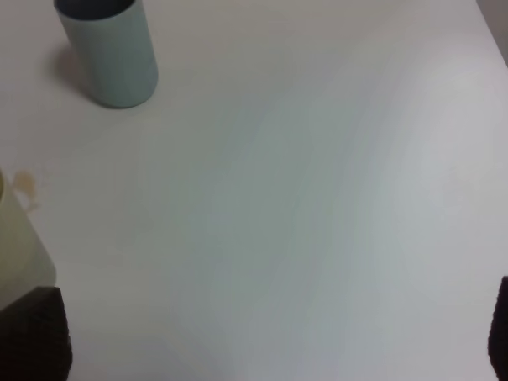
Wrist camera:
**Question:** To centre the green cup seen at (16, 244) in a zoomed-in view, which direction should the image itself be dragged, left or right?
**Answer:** Right

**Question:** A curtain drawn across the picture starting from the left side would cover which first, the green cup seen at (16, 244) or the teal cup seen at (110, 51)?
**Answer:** The green cup

